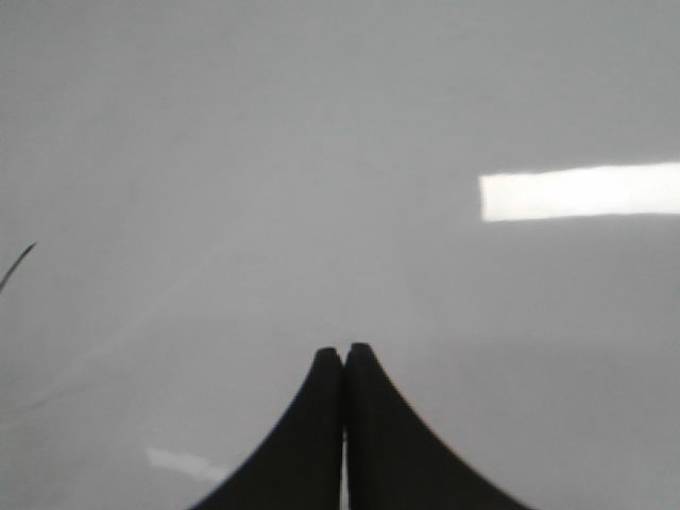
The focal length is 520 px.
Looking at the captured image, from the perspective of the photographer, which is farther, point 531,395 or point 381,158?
point 381,158

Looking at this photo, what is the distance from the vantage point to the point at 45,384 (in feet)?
0.856

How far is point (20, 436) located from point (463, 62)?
0.903ft

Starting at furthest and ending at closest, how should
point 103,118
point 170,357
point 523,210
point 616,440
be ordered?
point 103,118, point 170,357, point 523,210, point 616,440

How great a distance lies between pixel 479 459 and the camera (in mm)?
177

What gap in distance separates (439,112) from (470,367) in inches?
4.39

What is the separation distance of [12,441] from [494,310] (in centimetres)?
23.8

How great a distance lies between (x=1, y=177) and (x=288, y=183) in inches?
8.32

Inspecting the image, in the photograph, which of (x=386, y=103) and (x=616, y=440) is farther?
(x=386, y=103)

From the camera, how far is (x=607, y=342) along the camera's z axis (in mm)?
176

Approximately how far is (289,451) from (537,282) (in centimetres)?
14.1

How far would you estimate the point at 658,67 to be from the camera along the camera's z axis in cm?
20.3

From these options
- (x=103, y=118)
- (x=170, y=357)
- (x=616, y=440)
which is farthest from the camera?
(x=103, y=118)

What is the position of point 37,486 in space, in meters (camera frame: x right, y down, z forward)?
(-0.141, 0.112, 0.241)

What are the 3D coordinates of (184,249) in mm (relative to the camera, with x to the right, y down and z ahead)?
(-79, 3, 258)

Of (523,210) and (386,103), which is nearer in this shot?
(523,210)

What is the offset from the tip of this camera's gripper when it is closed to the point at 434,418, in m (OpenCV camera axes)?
(0.031, 0.030, 0.069)

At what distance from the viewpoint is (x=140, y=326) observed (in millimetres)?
251

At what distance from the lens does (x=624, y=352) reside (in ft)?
0.567

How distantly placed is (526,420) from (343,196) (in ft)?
0.384

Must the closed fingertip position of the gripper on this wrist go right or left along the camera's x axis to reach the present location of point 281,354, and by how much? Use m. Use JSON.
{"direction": "left", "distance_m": 0.027}

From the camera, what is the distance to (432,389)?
7.50 inches

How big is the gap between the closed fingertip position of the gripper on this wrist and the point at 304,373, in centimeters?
9.9

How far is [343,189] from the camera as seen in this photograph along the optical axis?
0.235 m

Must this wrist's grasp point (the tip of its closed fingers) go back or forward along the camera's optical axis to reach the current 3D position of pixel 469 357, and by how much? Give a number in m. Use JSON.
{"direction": "forward", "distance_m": 0.072}

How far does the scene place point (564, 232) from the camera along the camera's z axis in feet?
0.635

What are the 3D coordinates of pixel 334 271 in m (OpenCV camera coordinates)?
(-0.004, 0.012, 0.223)
